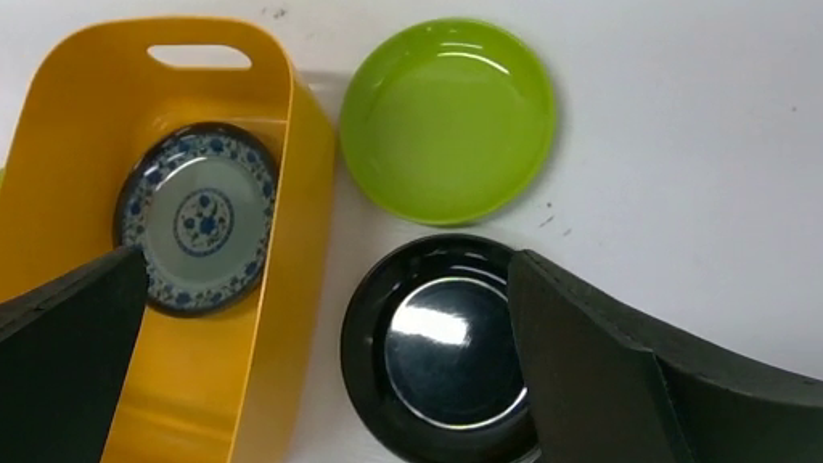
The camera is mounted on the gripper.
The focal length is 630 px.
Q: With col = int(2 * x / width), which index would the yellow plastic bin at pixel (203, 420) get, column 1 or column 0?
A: column 0
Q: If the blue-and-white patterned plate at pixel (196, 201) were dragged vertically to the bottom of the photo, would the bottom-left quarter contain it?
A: yes
